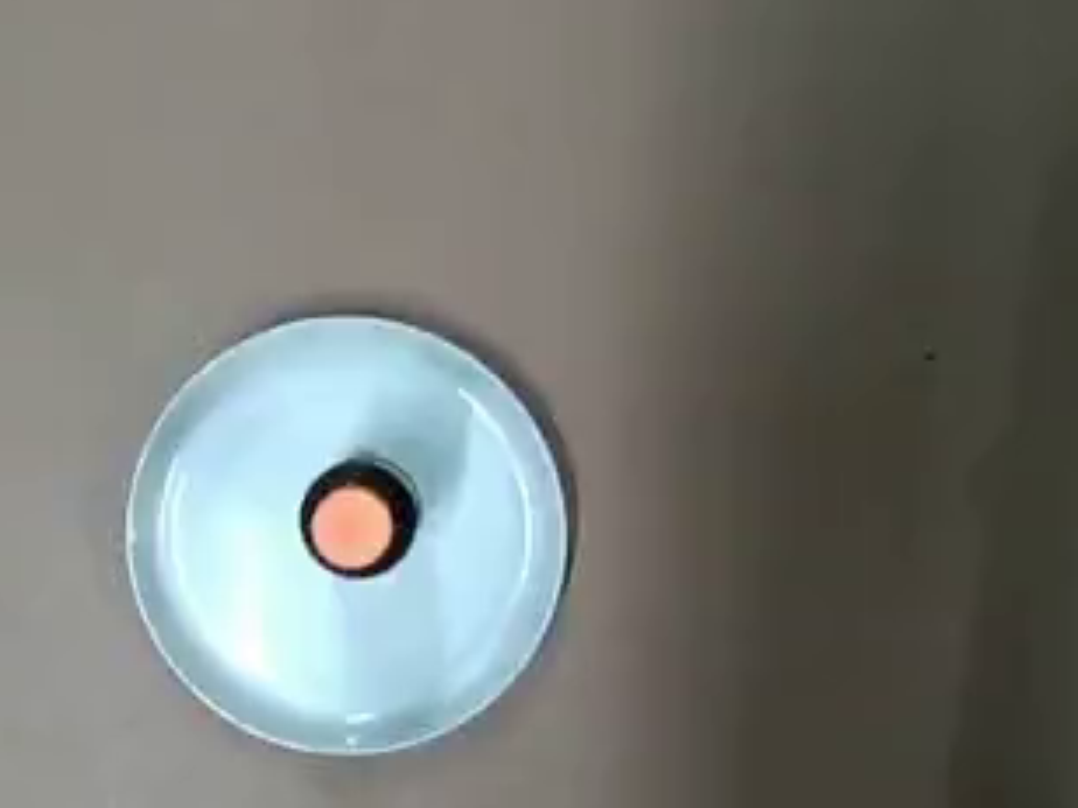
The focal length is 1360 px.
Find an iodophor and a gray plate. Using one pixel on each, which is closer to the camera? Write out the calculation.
Iodophor: pixel (358, 515), depth ≈ 48.5 cm
Gray plate: pixel (218, 596), depth ≈ 58.9 cm
Depths: 48.5 < 58.9
Answer: iodophor
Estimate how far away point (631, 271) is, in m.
0.57
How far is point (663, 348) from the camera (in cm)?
57.4
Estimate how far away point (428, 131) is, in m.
0.57
